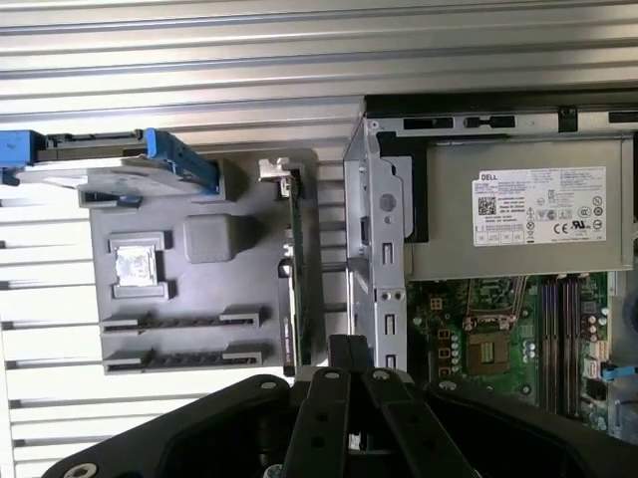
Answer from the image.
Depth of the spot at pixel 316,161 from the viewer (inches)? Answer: 14.7in
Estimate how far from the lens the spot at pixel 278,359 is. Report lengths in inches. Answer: 14.8in
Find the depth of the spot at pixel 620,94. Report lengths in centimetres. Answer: 21.1cm
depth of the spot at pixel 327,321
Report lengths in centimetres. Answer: 38.1cm
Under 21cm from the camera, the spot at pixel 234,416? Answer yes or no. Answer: Yes
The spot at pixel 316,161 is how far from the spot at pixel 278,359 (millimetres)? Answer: 192mm
